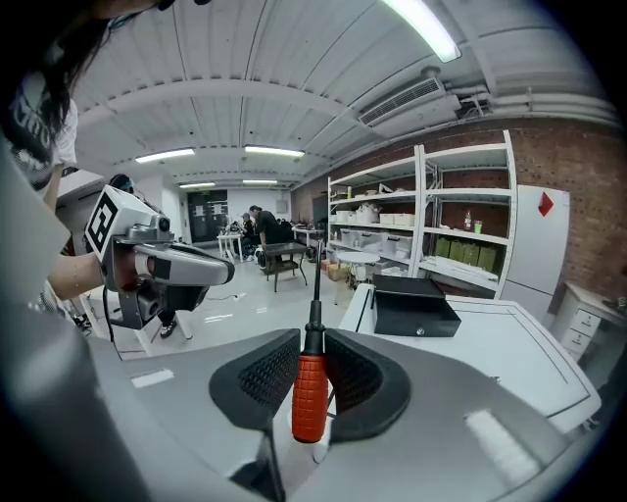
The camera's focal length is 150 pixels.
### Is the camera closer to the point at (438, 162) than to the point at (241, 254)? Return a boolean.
true

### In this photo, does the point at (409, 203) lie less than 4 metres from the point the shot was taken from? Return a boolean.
true

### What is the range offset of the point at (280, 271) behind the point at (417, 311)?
1.86 metres

